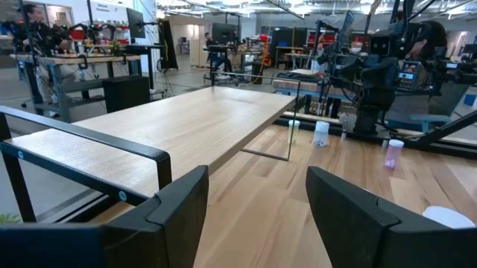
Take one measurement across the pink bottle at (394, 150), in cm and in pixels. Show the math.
Real size ~ 6.5 cm
Edges: (390, 168), (397, 140)
Size in pixels = sqrt((397 - 390)**2 + (168 - 140)**2) = 29 px
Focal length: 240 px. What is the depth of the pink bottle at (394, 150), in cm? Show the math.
Distance from the camera = focal length * real size / size in pixels = 240 * 6.5 / 29 = 53.8 cm
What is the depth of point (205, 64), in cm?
473.2
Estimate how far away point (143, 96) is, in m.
3.392
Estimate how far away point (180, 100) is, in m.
0.410
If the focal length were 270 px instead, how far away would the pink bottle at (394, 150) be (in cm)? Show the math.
Distance from the camera = focal length * real size / size in pixels = 270 * 6.5 / 29 = 60.5 cm
